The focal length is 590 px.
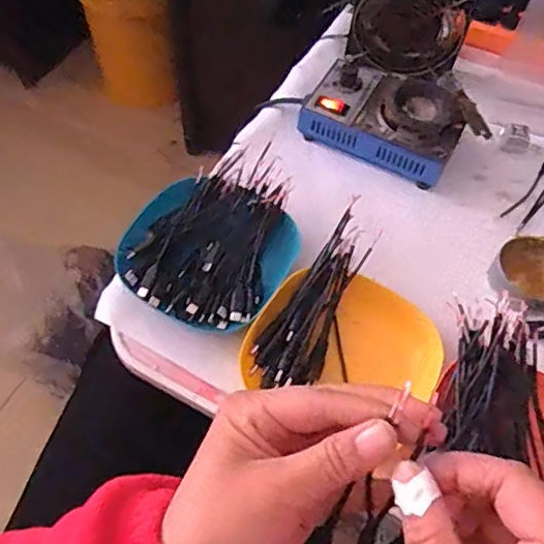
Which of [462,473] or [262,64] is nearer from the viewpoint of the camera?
[462,473]

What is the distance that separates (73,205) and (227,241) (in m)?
1.184

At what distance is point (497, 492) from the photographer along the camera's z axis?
0.248m

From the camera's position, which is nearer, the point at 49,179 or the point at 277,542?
the point at 277,542

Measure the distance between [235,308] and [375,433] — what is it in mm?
238

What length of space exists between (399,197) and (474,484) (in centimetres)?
36.7

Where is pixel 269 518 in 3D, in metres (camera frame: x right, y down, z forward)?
(-0.001, 0.105, 0.258)

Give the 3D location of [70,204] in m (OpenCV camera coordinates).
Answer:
(-0.547, -0.184, 1.574)

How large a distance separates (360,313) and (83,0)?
112.3 centimetres

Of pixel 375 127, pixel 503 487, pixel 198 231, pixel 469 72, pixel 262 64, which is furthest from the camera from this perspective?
pixel 262 64

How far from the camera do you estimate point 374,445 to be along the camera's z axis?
26.2 centimetres

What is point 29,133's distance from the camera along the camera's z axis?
1.504m

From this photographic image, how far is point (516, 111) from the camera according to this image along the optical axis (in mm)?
628

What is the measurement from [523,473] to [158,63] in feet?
4.418

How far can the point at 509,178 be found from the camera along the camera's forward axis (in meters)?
0.590

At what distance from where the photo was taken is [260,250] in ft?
1.675

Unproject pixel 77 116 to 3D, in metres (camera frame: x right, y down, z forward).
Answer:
(-0.518, -0.413, 1.528)

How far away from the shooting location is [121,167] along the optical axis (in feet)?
5.265

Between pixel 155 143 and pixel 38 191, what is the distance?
34.0 cm

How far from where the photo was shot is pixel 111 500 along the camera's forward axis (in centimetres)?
27.5

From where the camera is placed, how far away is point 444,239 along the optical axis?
21.84 inches

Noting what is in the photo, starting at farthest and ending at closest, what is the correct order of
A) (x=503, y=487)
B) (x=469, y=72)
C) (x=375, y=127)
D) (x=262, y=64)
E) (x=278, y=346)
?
(x=262, y=64)
(x=469, y=72)
(x=375, y=127)
(x=278, y=346)
(x=503, y=487)

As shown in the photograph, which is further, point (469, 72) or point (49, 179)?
point (49, 179)
